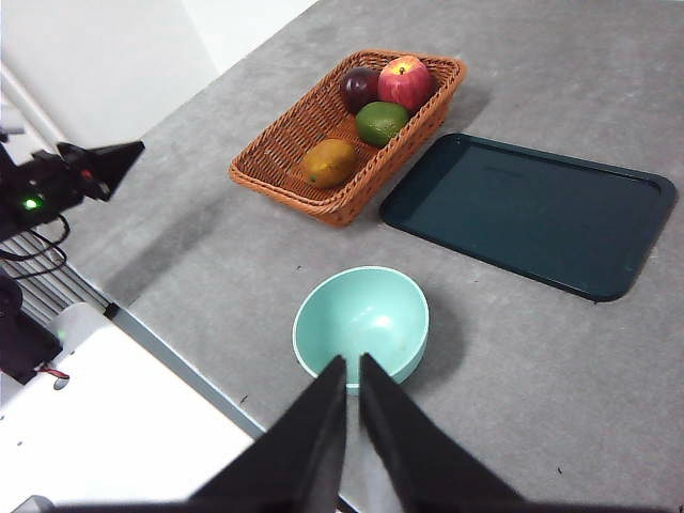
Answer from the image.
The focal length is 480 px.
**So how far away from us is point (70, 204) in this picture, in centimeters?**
49.7 centimeters

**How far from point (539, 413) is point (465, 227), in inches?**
8.1 inches

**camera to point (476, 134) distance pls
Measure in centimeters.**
61.3 centimeters

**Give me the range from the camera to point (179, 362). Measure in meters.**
0.509 meters

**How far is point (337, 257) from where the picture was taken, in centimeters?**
54.2 centimeters

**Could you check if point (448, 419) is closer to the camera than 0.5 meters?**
yes

